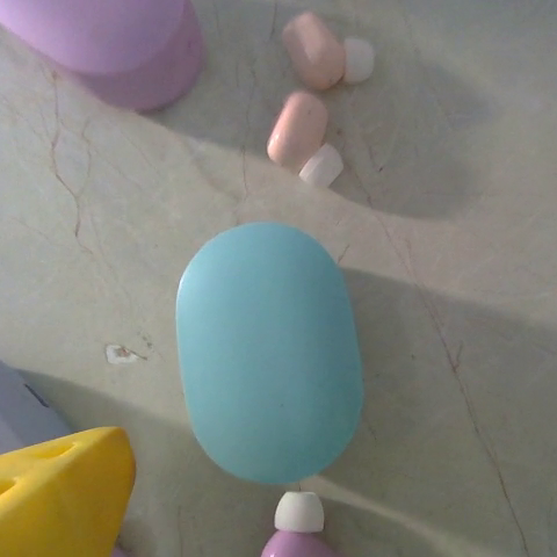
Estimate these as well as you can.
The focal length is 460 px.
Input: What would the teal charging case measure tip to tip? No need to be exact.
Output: Roughly 58mm
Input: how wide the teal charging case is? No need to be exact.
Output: Roughly 40mm
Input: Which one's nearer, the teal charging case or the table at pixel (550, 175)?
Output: The teal charging case
